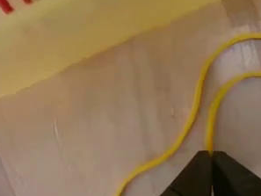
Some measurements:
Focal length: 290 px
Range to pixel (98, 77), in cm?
10.2 cm
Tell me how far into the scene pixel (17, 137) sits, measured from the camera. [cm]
10.7 cm
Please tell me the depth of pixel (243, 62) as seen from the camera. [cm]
9.2 cm
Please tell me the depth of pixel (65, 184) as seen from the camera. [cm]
10.5 cm
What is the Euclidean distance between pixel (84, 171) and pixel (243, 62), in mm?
67 mm
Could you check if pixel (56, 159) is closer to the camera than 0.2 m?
Yes
